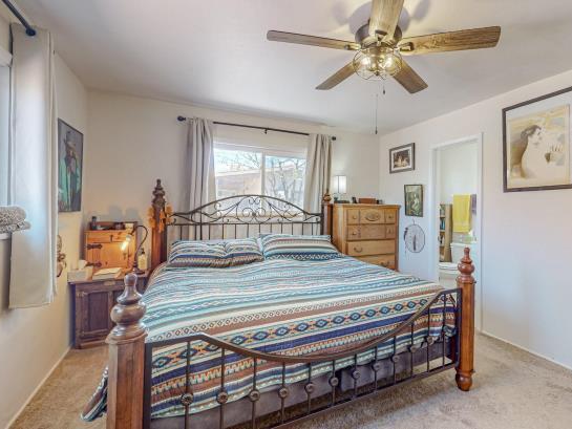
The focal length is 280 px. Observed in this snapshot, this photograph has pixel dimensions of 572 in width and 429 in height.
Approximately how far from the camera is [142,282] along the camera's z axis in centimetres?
292

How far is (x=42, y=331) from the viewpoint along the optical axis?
2.18 m

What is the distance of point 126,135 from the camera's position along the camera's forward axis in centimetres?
323

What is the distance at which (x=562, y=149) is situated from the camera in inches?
95.0

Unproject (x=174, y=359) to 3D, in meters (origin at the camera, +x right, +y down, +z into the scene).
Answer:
(-0.49, 0.64, 1.26)

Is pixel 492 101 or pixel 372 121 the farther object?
pixel 372 121

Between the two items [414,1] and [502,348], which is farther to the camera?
[502,348]

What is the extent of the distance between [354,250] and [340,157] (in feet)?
5.04

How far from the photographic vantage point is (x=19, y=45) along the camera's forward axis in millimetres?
1776

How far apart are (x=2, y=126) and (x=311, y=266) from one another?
2.37m

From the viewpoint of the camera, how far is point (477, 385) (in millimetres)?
2085

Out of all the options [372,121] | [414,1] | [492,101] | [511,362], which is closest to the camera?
[414,1]

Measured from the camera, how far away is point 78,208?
280 centimetres

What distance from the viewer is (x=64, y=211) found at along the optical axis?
2.47 m

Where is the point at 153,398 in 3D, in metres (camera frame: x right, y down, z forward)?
(-0.56, 0.79, 1.22)

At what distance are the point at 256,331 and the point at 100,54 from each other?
251cm

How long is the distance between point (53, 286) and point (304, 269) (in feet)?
5.96

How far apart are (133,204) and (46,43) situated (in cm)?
173

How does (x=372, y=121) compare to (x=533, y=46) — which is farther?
(x=372, y=121)

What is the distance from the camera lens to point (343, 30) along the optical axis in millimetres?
1926

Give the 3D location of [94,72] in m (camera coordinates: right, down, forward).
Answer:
(-1.77, -1.32, 2.67)

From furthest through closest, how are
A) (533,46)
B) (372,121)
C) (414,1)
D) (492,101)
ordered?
(372,121), (492,101), (533,46), (414,1)

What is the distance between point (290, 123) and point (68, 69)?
2445 millimetres
